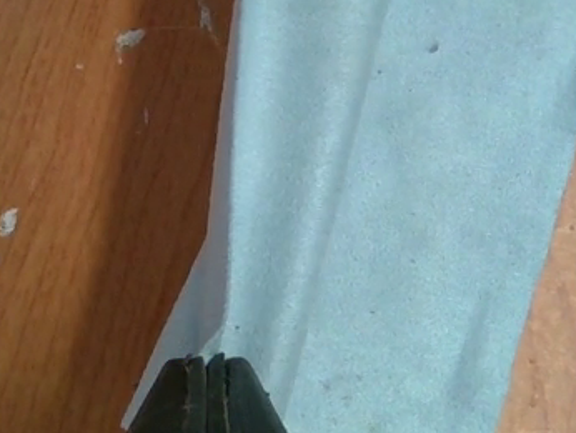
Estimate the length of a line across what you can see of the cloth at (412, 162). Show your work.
True size ≈ 7.4 cm
Endpoints: (222, 123), (562, 193)
Apparent size = sqrt((562 - 222)^2 + (193 - 123)^2) = 347 px
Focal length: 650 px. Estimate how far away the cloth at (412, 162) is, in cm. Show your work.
Depth = focal length * true size / apparent size = 650 * 7.4 / 347 = 13.9 cm
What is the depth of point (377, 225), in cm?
13.5
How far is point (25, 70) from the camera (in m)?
0.146
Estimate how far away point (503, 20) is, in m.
0.145
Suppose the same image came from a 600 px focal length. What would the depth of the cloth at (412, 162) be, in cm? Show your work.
Depth = focal length * true size / apparent size = 600 * 7.4 / 347 = 12.8 cm
